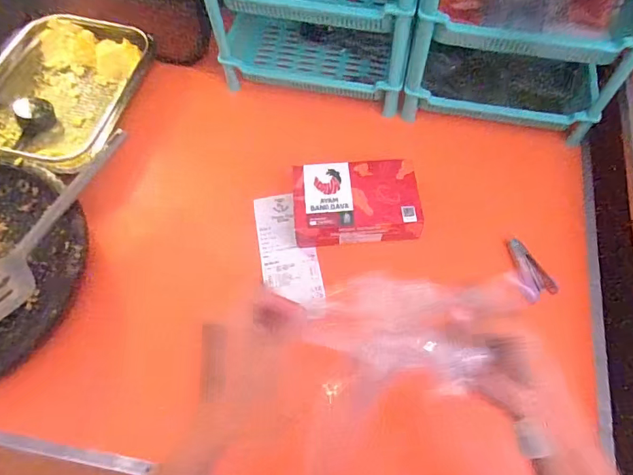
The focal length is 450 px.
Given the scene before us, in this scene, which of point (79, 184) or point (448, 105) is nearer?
point (79, 184)

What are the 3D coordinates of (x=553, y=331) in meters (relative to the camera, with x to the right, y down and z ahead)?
(0.345, 0.136, 0.634)

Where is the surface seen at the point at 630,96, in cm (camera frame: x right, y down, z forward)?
(46.2, -20.8, 63.4)

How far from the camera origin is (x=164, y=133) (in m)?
0.785

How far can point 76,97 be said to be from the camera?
31.60 inches

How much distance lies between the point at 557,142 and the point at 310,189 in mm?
444

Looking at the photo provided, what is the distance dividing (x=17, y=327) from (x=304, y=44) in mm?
601

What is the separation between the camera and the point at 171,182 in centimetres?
78.1

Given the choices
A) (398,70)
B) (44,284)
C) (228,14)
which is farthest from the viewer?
(228,14)

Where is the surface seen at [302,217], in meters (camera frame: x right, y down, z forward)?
(-0.018, -0.027, 0.618)

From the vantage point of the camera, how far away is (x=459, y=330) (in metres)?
0.314

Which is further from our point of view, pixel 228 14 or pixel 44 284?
pixel 228 14

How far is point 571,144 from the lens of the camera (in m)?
0.722

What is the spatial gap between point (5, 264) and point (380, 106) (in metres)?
0.604

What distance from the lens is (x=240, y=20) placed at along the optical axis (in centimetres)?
76.0

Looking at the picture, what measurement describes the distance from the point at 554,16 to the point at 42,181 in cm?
74.6

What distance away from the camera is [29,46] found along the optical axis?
2.647 feet

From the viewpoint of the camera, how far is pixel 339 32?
2.575 feet

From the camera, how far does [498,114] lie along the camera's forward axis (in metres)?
0.719

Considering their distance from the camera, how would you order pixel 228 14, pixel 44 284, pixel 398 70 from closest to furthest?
pixel 44 284, pixel 398 70, pixel 228 14

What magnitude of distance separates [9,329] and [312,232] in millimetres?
384

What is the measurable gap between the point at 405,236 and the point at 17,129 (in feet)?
2.091

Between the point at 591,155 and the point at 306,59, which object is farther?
the point at 306,59
